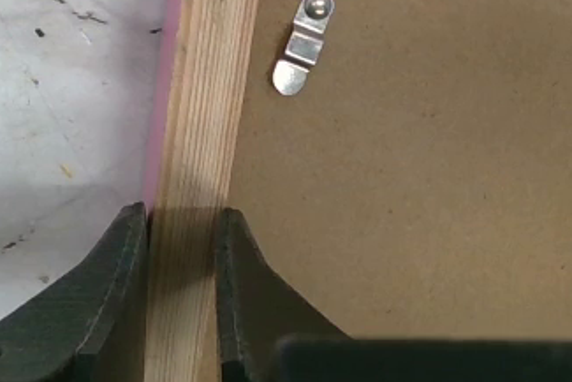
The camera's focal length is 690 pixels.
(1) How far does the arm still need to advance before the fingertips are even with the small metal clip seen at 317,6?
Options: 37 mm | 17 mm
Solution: 37 mm
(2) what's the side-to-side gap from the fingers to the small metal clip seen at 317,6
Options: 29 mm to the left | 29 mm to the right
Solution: 29 mm to the right
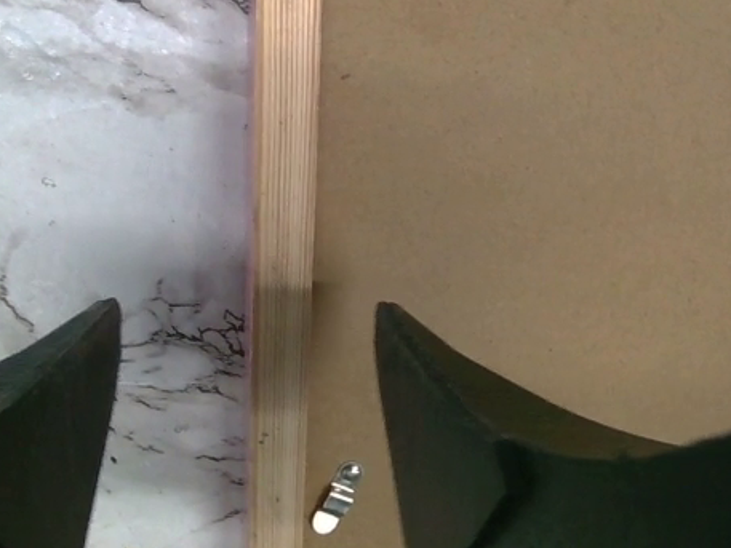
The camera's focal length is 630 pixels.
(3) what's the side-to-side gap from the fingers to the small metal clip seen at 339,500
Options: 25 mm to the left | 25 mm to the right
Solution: 25 mm to the right
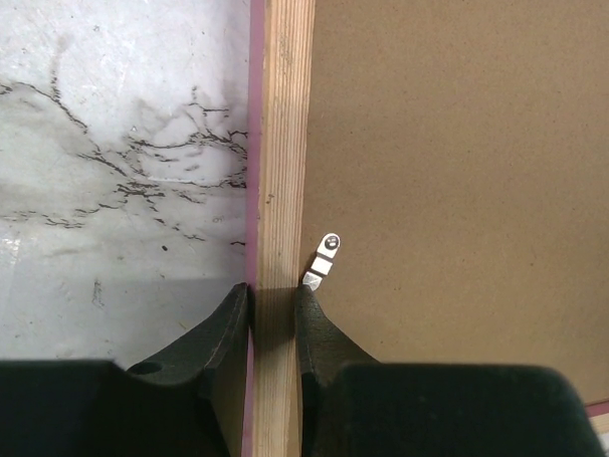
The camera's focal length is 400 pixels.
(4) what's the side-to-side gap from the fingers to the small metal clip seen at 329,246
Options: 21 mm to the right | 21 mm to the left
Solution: 21 mm to the right
